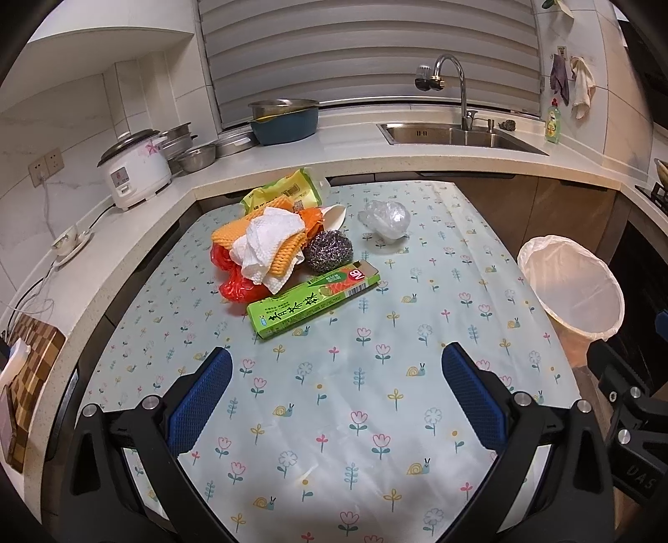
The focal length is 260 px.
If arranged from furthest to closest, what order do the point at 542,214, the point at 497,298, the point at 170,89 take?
the point at 170,89, the point at 542,214, the point at 497,298

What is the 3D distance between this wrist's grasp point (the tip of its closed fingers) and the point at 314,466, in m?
0.14

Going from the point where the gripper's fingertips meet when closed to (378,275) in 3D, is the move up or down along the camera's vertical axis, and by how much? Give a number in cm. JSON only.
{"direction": "up", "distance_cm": 2.9}

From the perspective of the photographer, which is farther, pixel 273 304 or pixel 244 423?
pixel 273 304

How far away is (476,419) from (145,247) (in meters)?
0.61

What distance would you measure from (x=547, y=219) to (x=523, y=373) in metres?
0.73

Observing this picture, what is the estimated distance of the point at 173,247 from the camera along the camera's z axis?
0.54 metres

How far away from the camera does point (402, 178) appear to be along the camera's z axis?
596 mm

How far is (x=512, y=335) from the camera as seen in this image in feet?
0.77

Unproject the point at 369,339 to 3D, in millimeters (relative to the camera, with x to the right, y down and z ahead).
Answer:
(37, 75, 272)

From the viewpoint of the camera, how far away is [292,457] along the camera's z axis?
182mm

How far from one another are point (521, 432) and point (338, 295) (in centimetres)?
26.1

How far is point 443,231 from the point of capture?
40.4 centimetres

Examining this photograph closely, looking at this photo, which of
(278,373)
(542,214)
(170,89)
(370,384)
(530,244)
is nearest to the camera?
(370,384)

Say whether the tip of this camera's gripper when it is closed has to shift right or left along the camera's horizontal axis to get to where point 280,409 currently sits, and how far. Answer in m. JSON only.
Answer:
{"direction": "left", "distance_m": 0.053}

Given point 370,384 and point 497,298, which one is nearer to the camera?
point 370,384

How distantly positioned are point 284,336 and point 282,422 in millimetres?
106

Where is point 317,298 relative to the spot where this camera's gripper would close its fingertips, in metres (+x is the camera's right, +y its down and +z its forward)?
(-0.020, -0.002, 0.170)

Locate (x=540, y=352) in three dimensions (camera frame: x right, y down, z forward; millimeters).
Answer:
(230, 91, 208)

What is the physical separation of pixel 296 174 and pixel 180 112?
1.08 meters

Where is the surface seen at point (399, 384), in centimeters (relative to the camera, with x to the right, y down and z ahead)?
(6.2, 10.9, 22.6)

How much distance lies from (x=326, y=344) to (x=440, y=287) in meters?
0.16

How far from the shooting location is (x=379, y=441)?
0.19 metres

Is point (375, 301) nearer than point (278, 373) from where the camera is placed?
No

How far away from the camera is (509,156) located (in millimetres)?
537

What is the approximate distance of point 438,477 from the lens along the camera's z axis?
149mm

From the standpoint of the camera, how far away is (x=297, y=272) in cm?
37.8
